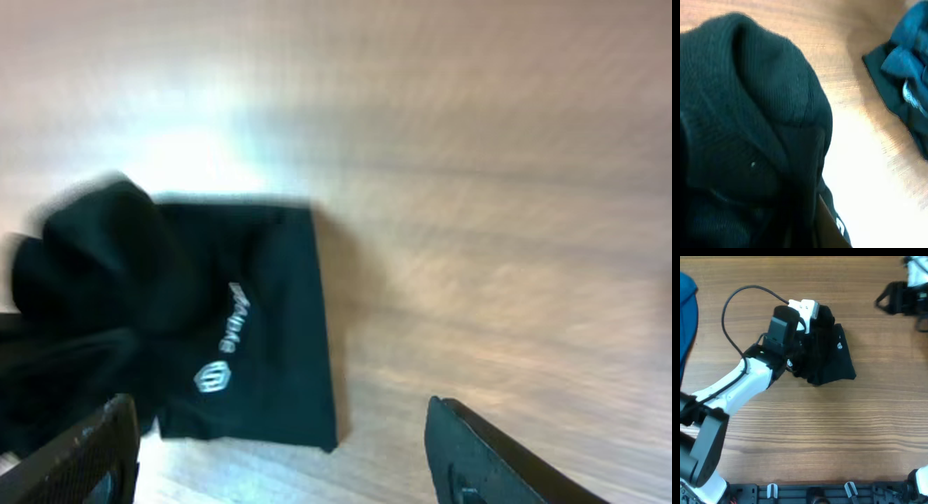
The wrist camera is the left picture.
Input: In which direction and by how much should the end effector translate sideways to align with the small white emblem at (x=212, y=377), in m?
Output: 0.06 m left or so.
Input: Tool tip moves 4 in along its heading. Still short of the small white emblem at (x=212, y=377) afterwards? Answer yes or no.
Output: Yes
